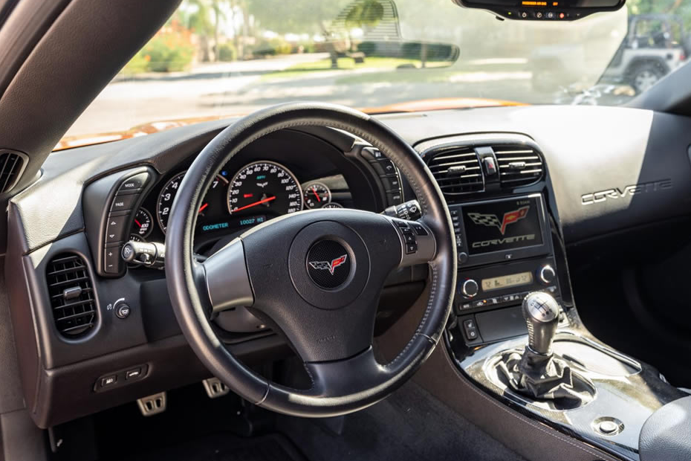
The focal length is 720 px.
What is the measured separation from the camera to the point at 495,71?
3492 millimetres

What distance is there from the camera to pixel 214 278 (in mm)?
1493

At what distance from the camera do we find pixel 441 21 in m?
3.63

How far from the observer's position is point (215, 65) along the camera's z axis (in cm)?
495

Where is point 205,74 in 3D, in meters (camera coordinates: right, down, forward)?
(-0.90, -1.00, 4.65)

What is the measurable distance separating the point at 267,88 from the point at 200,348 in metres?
2.36

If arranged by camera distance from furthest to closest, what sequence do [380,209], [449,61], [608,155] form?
1. [449,61]
2. [608,155]
3. [380,209]

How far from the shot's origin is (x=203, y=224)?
209cm

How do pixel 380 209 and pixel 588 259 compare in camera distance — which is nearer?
pixel 380 209

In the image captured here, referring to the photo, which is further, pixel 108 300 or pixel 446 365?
pixel 446 365

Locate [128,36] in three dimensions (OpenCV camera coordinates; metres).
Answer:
(-0.35, -0.31, 1.16)

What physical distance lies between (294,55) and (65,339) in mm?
2184

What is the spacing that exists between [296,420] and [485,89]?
1.60 metres

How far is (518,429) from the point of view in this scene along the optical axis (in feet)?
6.45

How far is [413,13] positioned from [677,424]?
2.47 meters

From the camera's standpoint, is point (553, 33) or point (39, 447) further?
point (553, 33)

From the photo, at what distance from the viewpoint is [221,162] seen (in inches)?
56.3

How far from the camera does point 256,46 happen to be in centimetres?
438

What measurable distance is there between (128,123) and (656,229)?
83.9 inches

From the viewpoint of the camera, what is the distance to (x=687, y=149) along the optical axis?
9.89ft

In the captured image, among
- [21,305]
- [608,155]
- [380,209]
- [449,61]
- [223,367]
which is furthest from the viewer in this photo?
[449,61]

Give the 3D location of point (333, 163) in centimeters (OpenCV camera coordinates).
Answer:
(-4, -21, 220)

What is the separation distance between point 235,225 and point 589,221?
1.38 meters
